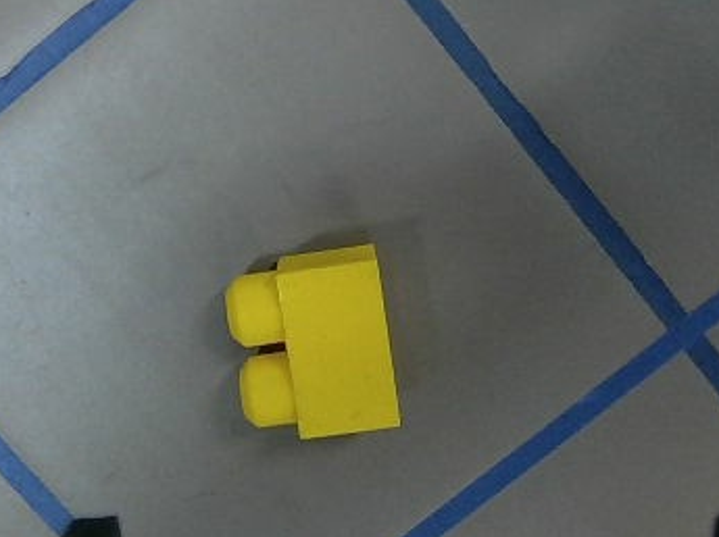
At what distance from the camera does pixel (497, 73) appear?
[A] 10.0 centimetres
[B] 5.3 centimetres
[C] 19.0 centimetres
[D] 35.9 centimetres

D

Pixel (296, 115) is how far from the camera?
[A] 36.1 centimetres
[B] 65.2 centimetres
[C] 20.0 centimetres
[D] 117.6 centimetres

A

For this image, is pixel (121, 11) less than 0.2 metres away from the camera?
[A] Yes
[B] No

B

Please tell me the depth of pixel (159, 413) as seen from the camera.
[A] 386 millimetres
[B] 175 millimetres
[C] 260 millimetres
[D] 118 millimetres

A

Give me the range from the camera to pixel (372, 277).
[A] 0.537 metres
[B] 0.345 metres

B

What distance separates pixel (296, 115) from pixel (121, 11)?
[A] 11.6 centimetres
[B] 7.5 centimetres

B

